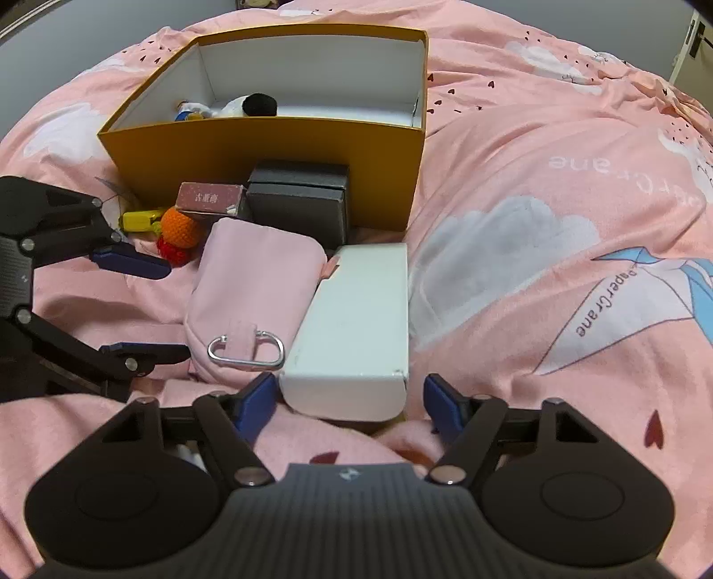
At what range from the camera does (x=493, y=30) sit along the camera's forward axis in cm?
44.8

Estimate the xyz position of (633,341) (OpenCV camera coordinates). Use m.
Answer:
(0.115, 0.017, 0.099)

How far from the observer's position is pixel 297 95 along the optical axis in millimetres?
379

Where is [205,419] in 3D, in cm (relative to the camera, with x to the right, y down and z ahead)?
(-3.8, 3.1, 7.8)

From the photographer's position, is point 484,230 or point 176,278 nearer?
point 484,230

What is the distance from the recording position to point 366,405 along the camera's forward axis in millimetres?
130

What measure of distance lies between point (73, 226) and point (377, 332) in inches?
7.17

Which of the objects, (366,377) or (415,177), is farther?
(415,177)

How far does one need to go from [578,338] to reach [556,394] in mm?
27

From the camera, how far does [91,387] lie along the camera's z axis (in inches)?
4.57

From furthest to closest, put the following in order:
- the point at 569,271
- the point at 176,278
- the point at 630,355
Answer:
the point at 176,278 > the point at 569,271 > the point at 630,355

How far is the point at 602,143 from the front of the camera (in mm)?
182

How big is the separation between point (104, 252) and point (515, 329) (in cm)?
22.9

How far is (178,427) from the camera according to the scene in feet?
0.242

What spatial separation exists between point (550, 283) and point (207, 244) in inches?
8.03

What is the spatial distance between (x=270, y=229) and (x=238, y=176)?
77 mm

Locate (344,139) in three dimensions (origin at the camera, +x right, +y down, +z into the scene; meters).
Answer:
(-0.005, -0.109, 0.210)

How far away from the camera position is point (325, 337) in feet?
0.526

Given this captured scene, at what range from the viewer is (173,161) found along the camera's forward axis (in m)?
0.242

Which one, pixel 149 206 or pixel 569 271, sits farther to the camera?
pixel 149 206

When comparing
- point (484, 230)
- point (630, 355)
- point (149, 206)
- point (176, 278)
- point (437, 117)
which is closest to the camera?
point (630, 355)

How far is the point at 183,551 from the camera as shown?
0.114 ft

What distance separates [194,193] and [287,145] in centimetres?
7.8
